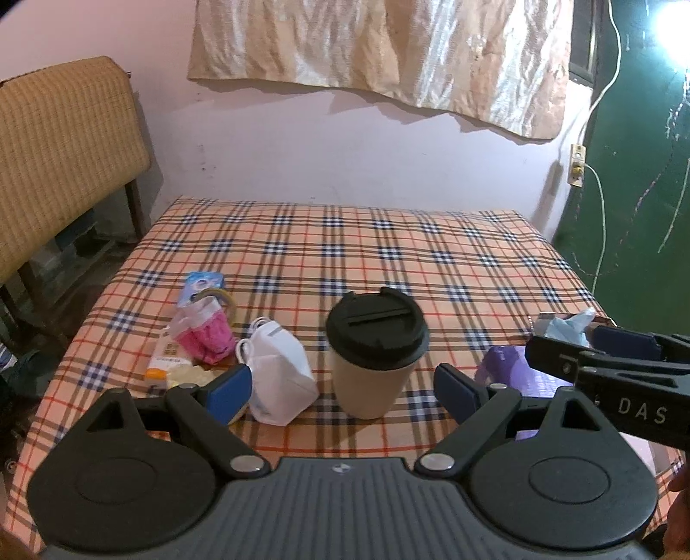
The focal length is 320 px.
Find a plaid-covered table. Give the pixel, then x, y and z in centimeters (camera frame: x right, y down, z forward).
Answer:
(388,241), at (7.6, -9.7, 56.2)

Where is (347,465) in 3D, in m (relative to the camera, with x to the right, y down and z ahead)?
(0.001, 0.035, 0.060)

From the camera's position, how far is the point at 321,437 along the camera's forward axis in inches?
11.38

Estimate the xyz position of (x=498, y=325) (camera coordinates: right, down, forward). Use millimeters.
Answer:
(219, 41, 424)

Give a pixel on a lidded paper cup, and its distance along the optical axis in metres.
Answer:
(373, 357), 0.231 metres

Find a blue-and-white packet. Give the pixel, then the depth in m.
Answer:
(202, 286), 0.392 m

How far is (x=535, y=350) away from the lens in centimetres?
15.0

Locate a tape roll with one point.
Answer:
(224, 297)

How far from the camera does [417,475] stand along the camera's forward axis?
0.188ft

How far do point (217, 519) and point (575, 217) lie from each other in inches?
52.17

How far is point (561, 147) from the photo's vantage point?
906mm

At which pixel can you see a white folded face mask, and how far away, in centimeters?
(276, 371), 29.2 centimeters

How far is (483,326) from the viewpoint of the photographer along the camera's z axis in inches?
16.53

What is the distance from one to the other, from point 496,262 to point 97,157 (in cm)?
98.4

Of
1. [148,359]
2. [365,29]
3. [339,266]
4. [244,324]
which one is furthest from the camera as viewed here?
[365,29]

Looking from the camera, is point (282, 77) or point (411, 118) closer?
point (282, 77)

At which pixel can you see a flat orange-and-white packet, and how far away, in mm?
(166, 359), 305 mm

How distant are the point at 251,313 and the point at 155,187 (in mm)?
959

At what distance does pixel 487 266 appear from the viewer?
21.07 inches

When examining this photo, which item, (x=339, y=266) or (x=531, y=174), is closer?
(x=339, y=266)

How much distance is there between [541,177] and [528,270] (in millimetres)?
726

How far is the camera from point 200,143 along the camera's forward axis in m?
0.929

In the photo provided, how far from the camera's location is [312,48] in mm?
741
